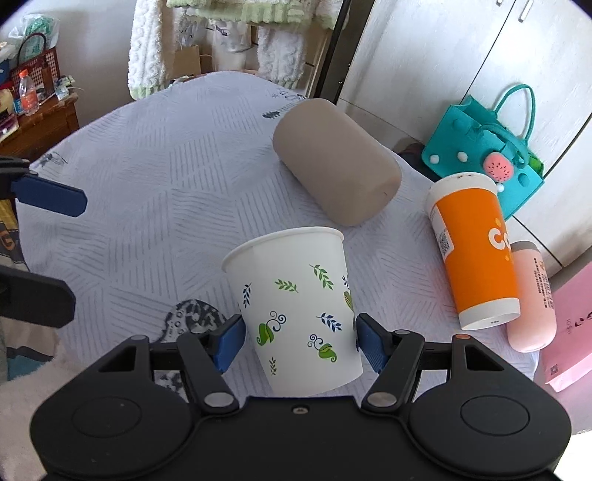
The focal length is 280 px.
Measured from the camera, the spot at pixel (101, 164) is 0.212 metres away.
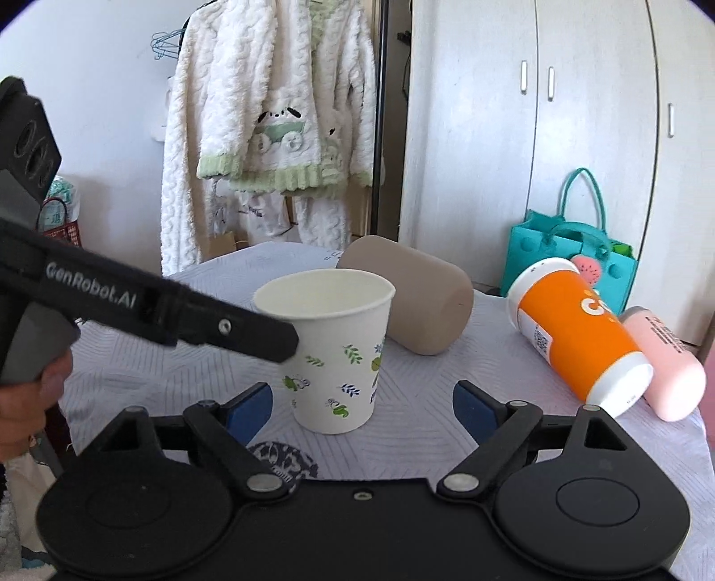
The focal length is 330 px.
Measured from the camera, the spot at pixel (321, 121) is 0.685 metres away.
